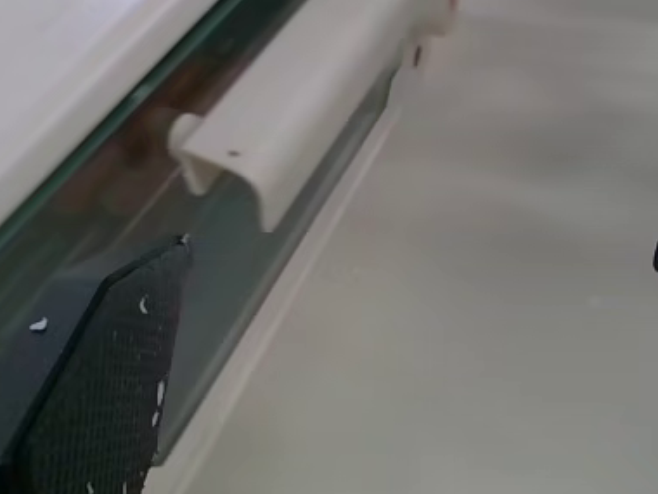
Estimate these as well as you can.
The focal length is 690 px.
From the viewpoint of this photo, the handle at column 328, row 75 is 17.9 cm away.
In the comparison between pixel column 194, row 132 and pixel column 395, row 92, the closer to the camera is pixel column 194, row 132.
Seen from the camera, pixel column 49, row 101 lies at a depth of 14.5 cm.
A string stretched from pixel column 341, row 51 to the handle at column 328, row 75 would measure 1.0 cm.
Relative to the camera, pixel column 59, row 84 is deeper than pixel column 103, row 432 by 7.3 cm.
The scene depth at pixel column 30, row 175 is 13.9 cm.
From the viewpoint of this photo, pixel column 341, row 51 is 18.4 cm away.
